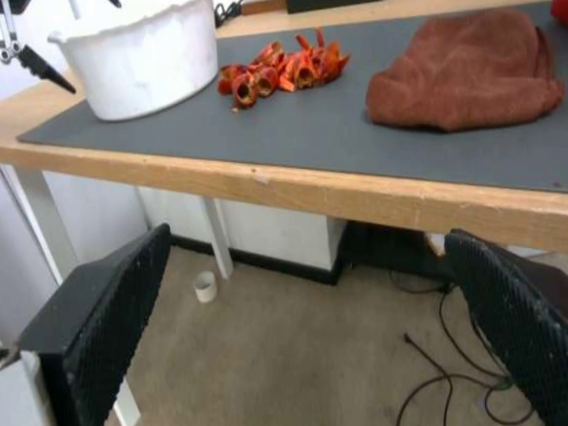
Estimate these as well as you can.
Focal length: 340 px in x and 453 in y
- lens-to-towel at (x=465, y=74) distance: 29 centimetres
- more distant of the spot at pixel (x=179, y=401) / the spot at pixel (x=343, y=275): the spot at pixel (x=343, y=275)
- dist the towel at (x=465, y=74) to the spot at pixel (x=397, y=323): 91 centimetres
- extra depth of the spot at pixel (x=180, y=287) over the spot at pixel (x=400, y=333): 35 centimetres
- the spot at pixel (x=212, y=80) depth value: 51 centimetres
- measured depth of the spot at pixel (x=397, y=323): 110 centimetres
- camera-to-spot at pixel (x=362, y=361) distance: 103 centimetres
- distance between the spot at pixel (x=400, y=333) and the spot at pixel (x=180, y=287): 88 centimetres
